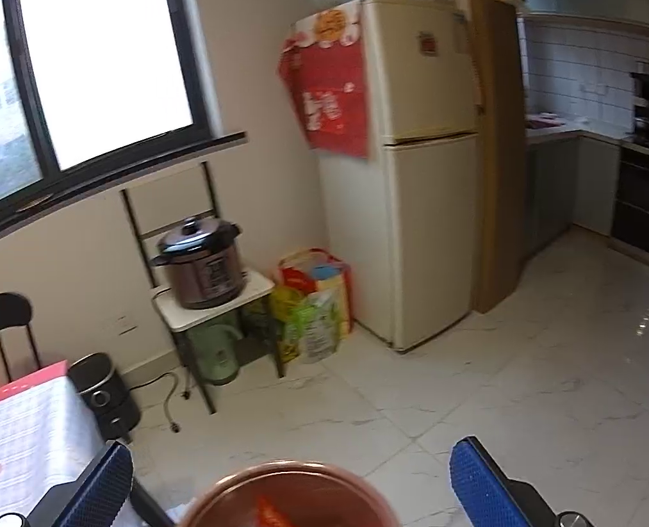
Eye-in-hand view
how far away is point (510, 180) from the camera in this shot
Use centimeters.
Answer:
Its depth is about 156.4 cm.
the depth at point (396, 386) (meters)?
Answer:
Its depth is about 1.434 m.
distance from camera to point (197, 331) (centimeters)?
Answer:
It's about 139.0 cm away.
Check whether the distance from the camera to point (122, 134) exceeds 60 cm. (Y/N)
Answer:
Y
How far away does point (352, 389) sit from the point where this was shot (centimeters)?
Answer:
I'd estimate 144.6 cm.
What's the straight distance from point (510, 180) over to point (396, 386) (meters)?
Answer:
1.005 m
